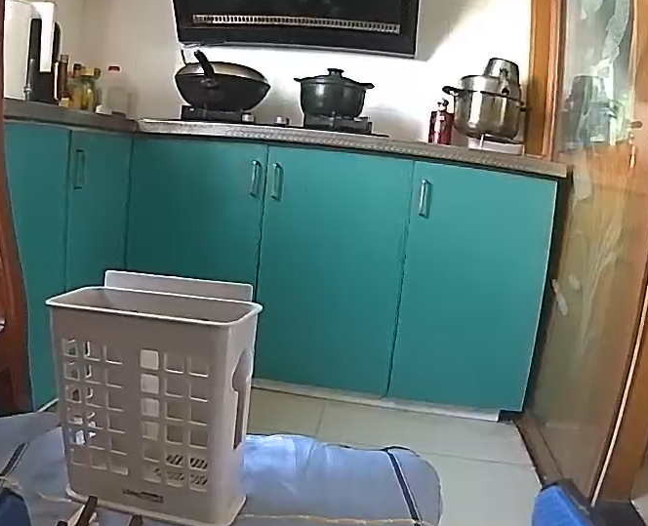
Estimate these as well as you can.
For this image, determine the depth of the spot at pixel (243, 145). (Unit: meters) About 1.54 meters.
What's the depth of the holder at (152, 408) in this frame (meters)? I'd estimate 0.33 meters.
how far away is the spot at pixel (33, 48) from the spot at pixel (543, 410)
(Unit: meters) Straight line: 1.43 meters.
